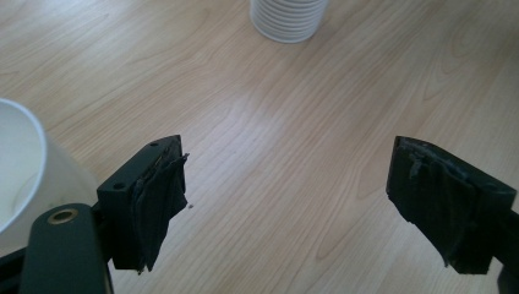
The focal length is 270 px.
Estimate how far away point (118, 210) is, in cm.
6.5
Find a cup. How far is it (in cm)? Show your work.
Position in the image: (285, 20)
Edge pixels: (251, 21), (320, 21)
Apparent size = 320 − 251 = 69 px
Physical size ≈ 6.7 cm
Depth = focal length × physical size / apparent size = 270 × 6.7 / 69 = 26.2 cm
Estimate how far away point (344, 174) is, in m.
0.220
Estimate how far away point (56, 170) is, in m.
0.130
